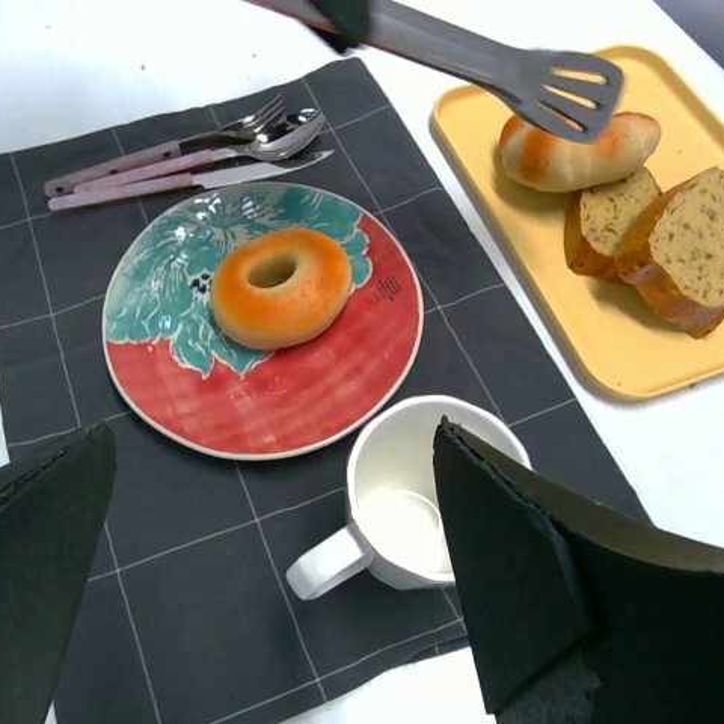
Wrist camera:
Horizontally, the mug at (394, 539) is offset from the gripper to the right.
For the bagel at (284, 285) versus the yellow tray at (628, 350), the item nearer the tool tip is the bagel.
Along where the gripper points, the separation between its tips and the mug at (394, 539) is three centimetres.
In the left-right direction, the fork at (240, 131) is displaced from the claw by four centimetres to the left.
